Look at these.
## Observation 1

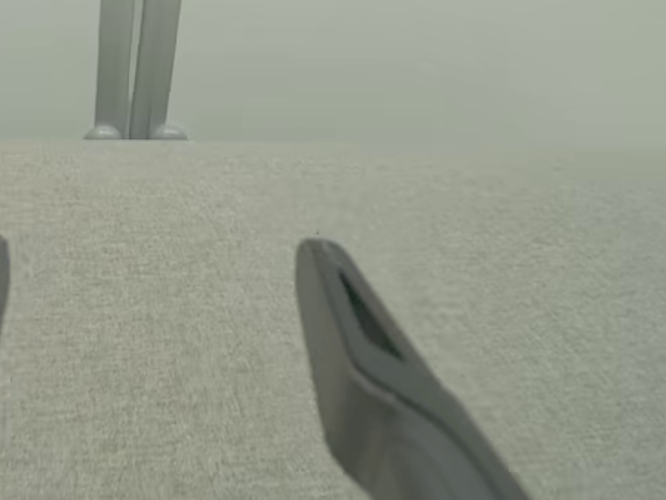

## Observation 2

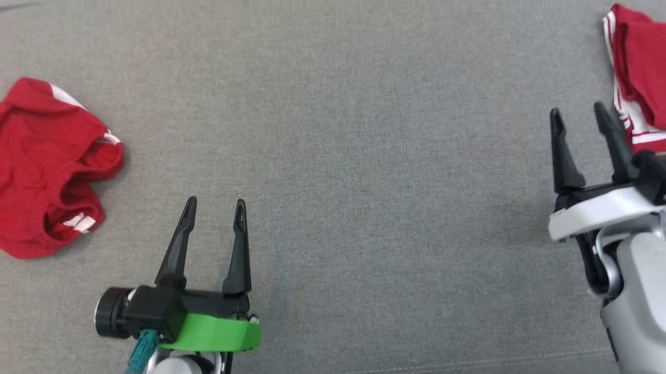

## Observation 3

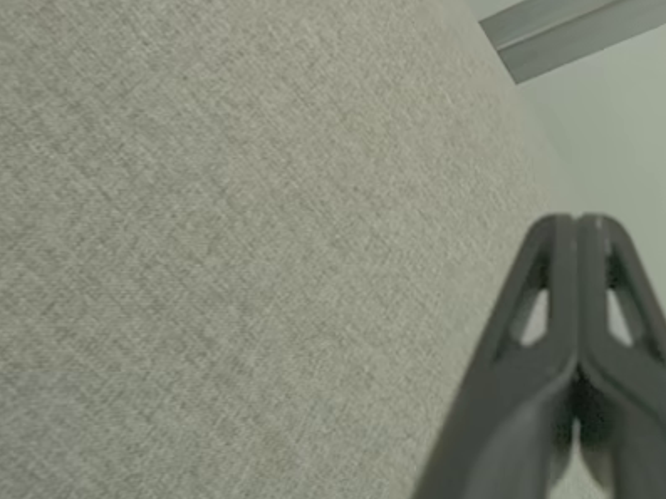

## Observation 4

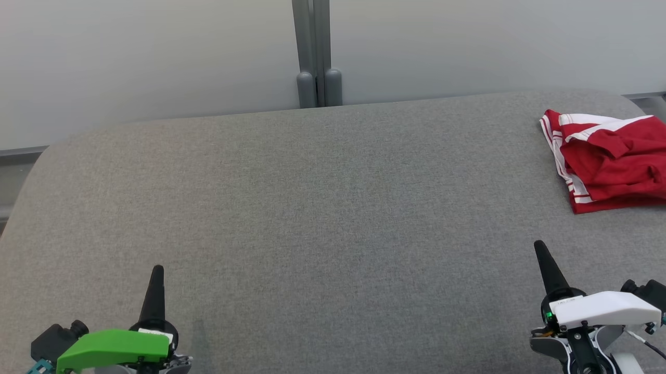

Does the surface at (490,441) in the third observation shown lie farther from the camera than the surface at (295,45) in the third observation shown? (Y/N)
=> N.
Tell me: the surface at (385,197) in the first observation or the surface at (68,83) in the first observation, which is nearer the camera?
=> The surface at (385,197) in the first observation.
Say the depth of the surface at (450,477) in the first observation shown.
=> 3.0 in.
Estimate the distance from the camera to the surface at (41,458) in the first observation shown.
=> 8.2 in.
